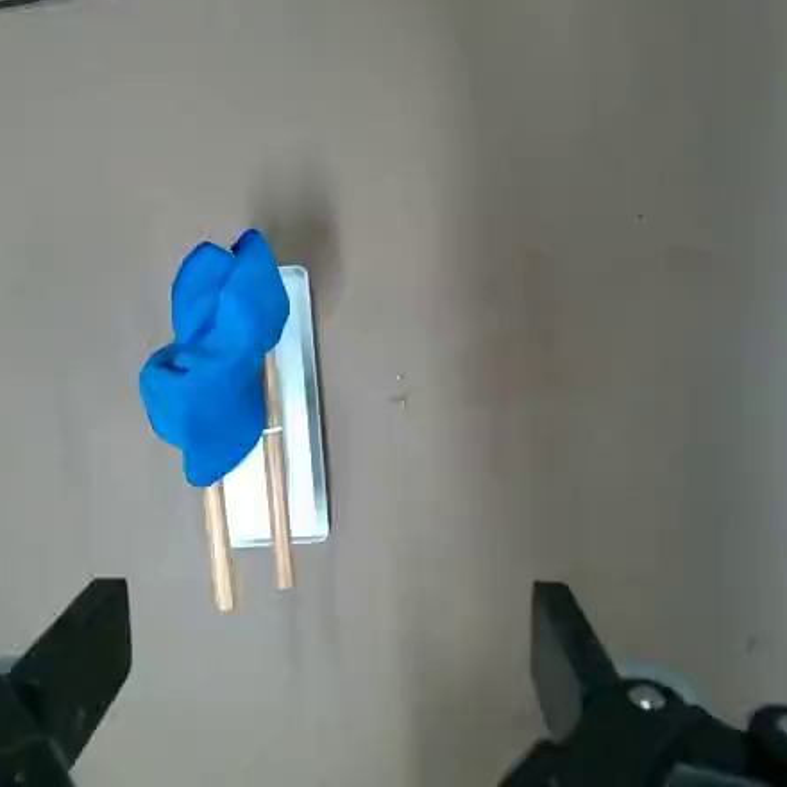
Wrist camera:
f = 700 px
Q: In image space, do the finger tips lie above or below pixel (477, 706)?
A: above
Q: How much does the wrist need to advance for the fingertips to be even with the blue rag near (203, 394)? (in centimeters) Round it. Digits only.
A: 28
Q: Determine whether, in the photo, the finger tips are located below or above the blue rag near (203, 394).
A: below
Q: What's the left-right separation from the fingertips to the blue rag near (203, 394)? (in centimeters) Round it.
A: left by 10
